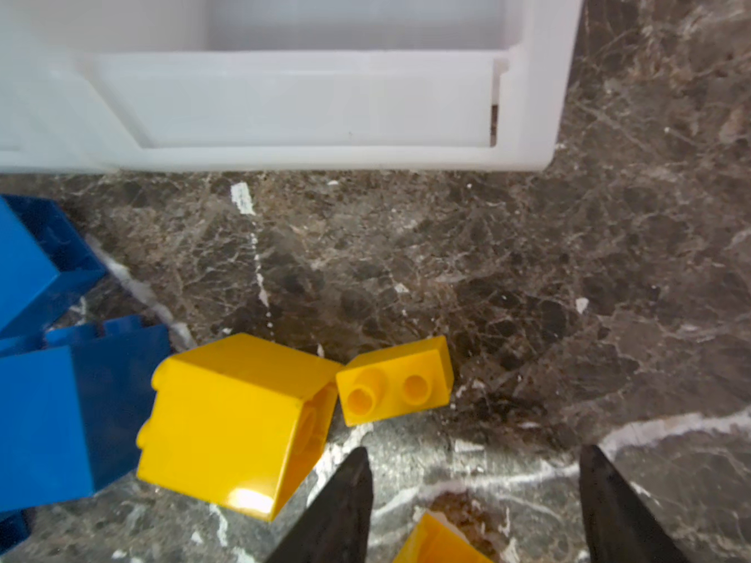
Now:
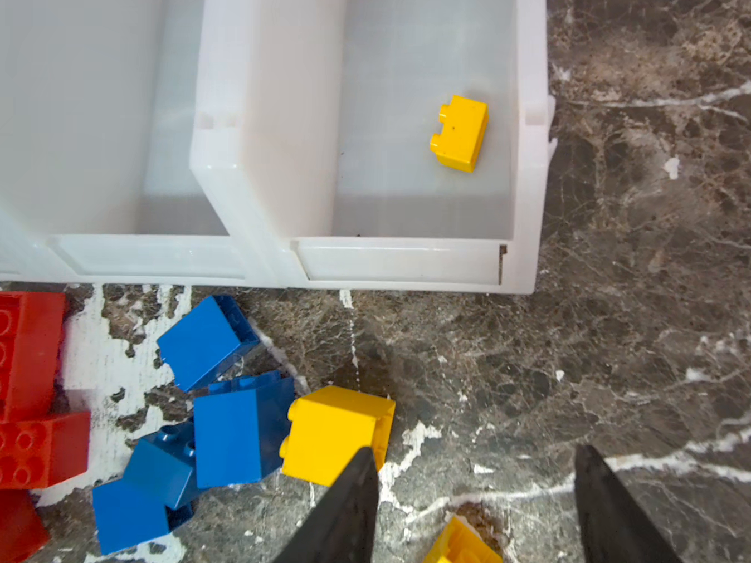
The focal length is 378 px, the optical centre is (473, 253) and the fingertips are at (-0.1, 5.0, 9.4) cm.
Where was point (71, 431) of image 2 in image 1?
out of view
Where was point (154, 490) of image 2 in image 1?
out of view
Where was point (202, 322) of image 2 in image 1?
out of view
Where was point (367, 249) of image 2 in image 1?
[240, 77]
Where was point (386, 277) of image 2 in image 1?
[288, 138]
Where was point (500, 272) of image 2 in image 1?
[493, 120]
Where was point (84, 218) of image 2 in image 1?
out of view
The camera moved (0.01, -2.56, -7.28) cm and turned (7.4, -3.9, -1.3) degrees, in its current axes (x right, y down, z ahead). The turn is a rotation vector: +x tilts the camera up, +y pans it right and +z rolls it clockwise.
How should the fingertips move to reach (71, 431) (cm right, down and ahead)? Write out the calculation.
In image 1: out of view, so can't triangulate
Estimated depth ≈ 20.6 cm
Right of the camera ≈ -22.1 cm
Down from the camera ≈ 9.2 cm
From the fingertips = (right, down, depth) − fingertips = (-22.1, 9.2, 20.6) − (-0.1, 5.0, 9.4) = (-22.0, 4.2, 11.2) cm
Between the fingers? no
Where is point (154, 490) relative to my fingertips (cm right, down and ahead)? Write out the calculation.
In image 1: out of view, so can't triangulate
Estimated depth ≈ 17.7 cm
Right of the camera ≈ -15.1 cm
Down from the camera ≈ 10.5 cm
From the fingertips = (right, down, depth) − fingertips = (-15.1, 10.5, 17.7) − (-0.1, 5.0, 9.4) = (-15.0, 5.5, 8.3) cm
Between the fingers? no
